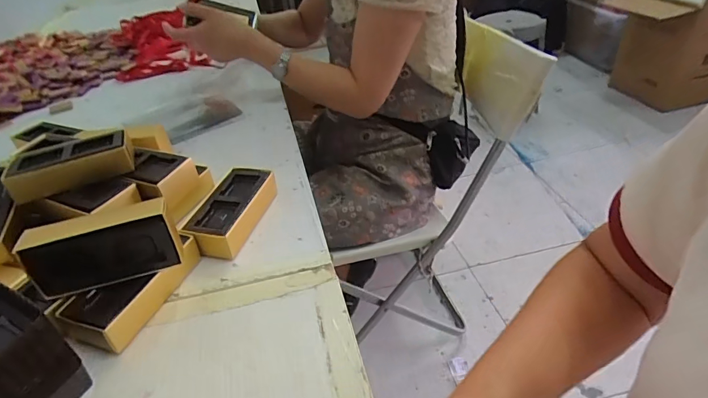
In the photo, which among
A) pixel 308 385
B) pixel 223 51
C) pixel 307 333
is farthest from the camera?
pixel 223 51

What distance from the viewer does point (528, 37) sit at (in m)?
1.746

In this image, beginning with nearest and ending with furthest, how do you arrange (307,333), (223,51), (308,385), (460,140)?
(308,385) → (307,333) → (223,51) → (460,140)

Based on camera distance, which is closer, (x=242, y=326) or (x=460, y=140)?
(x=242, y=326)

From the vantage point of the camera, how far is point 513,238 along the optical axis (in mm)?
1517

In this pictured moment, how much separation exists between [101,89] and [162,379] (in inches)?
28.36

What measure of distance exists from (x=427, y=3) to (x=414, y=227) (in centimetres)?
43.2

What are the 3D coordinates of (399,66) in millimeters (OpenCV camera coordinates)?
(72, -212, 682)

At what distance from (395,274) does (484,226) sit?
39.3cm

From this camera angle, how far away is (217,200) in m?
0.442

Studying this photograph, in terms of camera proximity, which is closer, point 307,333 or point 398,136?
point 307,333

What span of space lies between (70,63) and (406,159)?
2.728 ft

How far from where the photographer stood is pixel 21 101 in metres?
0.786

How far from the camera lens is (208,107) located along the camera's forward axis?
2.239ft

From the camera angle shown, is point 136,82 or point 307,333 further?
point 136,82

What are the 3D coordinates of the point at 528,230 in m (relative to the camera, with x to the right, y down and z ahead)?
(0.610, 0.109, 1.542)

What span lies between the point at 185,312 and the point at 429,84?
1.882 ft

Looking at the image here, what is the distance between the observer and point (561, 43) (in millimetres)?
2520

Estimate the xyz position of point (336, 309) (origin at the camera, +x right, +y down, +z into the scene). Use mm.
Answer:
(-15, 94, 362)

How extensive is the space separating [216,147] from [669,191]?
1.712 ft

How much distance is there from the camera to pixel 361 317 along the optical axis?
3.418 ft

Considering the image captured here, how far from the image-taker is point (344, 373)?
318 mm

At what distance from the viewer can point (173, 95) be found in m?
0.749
